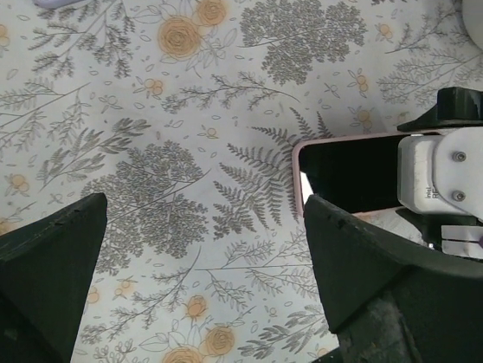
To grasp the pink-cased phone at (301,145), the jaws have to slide right.
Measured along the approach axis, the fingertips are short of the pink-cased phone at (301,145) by 13.5 cm.
